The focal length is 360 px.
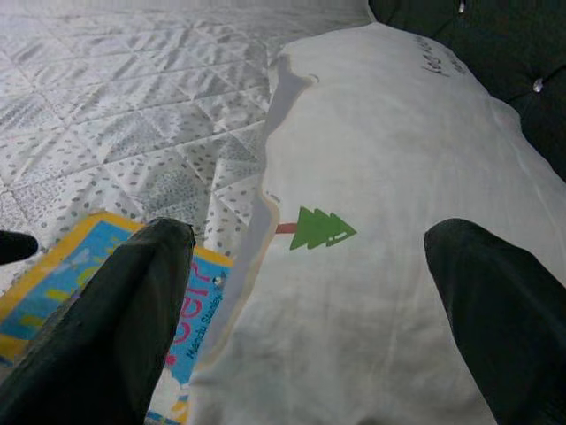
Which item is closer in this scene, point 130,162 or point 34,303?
point 34,303

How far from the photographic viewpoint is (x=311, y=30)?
93.2 cm

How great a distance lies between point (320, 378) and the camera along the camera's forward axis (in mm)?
243

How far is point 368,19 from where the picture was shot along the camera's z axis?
3.518ft

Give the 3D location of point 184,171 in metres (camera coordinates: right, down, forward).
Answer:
(-0.134, -0.051, 0.481)

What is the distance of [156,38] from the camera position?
742 millimetres

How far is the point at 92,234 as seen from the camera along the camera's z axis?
0.378 m

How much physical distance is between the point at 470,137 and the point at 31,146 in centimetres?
50.7

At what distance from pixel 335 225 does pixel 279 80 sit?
0.312 meters

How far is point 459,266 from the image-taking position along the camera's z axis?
87 millimetres

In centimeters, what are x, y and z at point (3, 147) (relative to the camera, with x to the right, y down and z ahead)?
(-35.0, -7.7, 44.7)

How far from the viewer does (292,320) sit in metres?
0.245

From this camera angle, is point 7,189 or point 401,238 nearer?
point 401,238

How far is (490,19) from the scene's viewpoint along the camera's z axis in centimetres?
54.8

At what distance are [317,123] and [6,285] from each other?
0.325m

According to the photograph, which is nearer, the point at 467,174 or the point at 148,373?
the point at 148,373

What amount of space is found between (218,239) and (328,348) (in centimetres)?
21.3

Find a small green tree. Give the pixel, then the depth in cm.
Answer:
[322, 227], 26.6 cm
